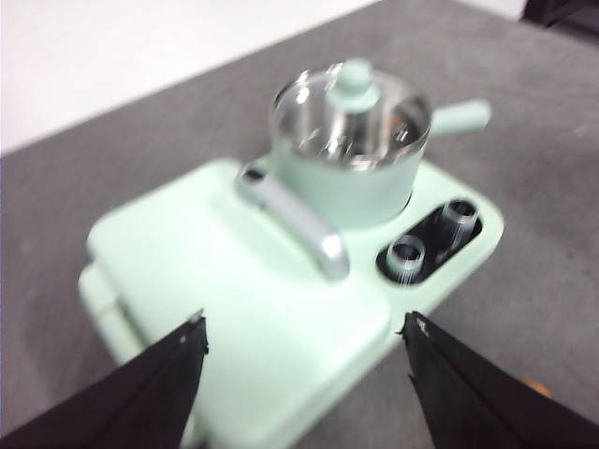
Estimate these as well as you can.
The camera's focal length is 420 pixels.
**I'm curious, is the knob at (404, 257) narrower than 3 in?**
Yes

**To land on the knob, should the lid move up or down on screen?**
Down

**left or right: which way should the knob move to be centred horizontally in the shot?**
Left

